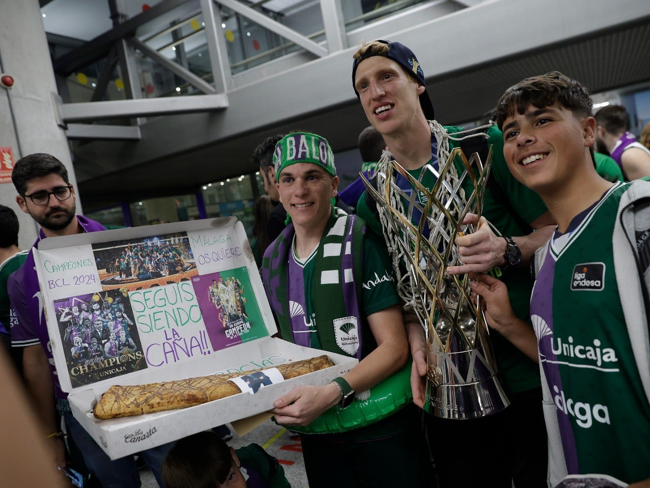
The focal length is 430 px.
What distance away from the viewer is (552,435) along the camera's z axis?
0.98m

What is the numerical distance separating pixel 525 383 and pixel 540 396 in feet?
0.24

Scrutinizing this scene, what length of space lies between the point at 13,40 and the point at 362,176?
3869mm

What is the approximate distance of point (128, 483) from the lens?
1.98 metres

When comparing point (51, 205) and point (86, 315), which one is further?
point (51, 205)

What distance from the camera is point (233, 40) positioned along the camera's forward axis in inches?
242

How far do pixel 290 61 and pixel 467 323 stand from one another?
536cm

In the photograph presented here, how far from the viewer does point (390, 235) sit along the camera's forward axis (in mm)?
1265

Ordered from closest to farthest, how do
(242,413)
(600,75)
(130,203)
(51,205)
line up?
(242,413), (51,205), (600,75), (130,203)

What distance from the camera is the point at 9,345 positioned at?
2.09m

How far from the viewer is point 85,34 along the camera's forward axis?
7569 millimetres

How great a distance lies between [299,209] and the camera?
1373 millimetres

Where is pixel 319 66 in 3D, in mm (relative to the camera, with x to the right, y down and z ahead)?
(-57, -2130, 5127)

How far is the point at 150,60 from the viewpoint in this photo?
7.15 meters

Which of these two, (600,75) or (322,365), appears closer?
(322,365)

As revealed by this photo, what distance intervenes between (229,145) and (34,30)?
316 centimetres

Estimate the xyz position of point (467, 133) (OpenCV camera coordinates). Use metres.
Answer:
(0.44, -0.34, 1.29)

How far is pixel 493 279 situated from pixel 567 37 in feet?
12.5

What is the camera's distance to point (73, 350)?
1.11 m

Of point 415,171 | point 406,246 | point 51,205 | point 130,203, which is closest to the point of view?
point 406,246

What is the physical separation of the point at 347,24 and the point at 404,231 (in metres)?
4.81

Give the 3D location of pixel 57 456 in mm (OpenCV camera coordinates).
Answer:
(-1065, 849, 1743)

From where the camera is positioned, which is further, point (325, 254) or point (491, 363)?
point (325, 254)
